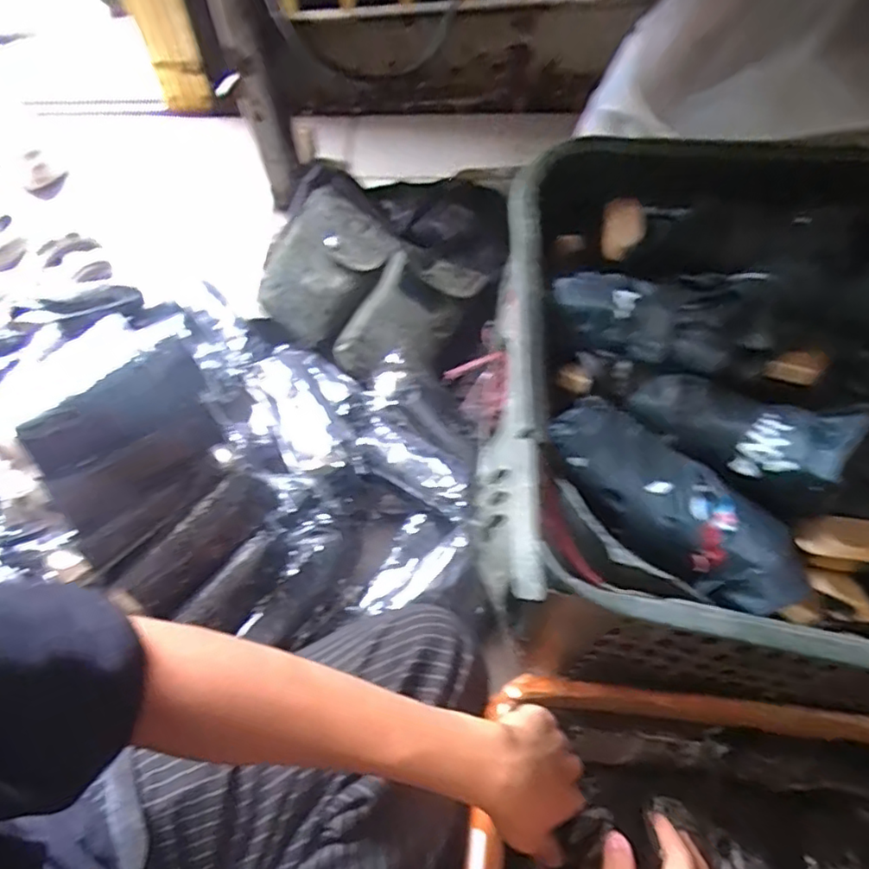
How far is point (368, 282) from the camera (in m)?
0.688
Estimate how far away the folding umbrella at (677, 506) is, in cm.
35.0
